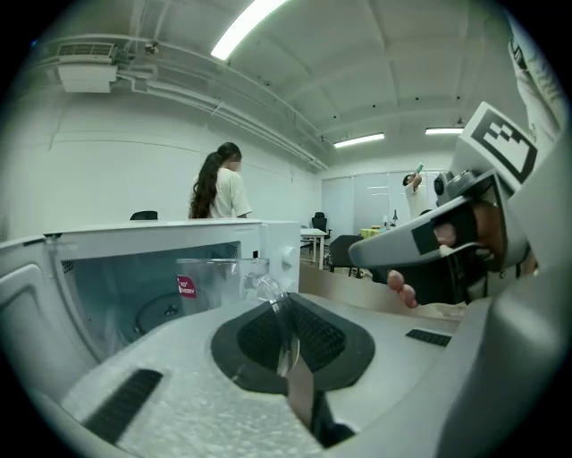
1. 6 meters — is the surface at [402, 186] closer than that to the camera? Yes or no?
Yes.
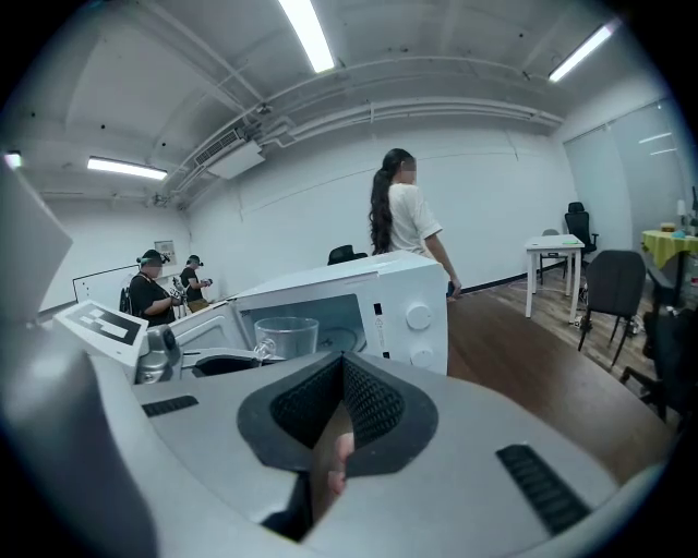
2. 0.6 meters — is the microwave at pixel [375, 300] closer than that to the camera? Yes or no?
Yes.
